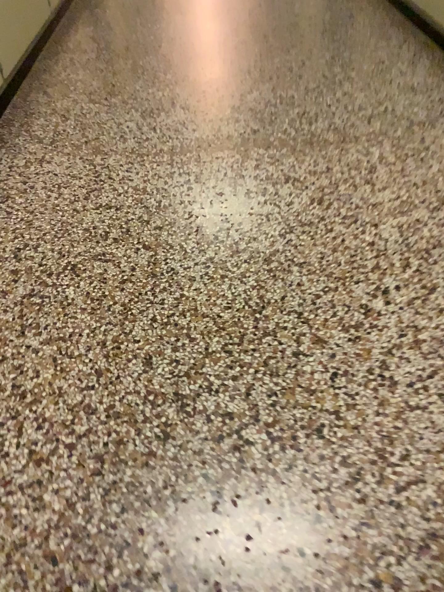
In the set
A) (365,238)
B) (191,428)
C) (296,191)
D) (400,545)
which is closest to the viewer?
(400,545)

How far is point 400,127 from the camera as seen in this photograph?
249 centimetres

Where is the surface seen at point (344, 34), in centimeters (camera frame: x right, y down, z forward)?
(90, -185, 355)

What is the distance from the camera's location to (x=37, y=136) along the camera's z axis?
2566 millimetres

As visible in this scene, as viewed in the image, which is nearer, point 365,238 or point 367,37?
point 365,238

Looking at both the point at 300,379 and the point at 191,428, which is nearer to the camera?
the point at 191,428

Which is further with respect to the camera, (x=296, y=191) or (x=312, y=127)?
(x=312, y=127)

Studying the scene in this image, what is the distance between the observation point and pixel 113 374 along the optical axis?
143cm

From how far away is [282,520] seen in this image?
1.12 meters

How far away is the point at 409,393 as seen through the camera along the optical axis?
1.35 metres

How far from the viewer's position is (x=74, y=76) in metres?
3.18

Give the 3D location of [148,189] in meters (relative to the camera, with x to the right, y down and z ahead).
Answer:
(-0.32, -0.44, 2.14)

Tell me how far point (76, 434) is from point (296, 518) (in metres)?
0.60

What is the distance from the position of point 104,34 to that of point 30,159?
1.93 m

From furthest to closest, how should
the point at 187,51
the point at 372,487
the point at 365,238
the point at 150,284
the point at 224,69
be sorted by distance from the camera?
the point at 187,51, the point at 224,69, the point at 365,238, the point at 150,284, the point at 372,487

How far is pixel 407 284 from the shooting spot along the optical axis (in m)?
1.65

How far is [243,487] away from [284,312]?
0.60 metres

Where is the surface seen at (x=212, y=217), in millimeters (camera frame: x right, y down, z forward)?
(-33, -293, 1981)

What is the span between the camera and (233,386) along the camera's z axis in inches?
54.6

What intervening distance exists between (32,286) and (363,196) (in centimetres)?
135

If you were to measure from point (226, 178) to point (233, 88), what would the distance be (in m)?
1.06

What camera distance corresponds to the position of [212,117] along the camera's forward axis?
2668 mm

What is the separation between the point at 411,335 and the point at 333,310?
0.81 feet
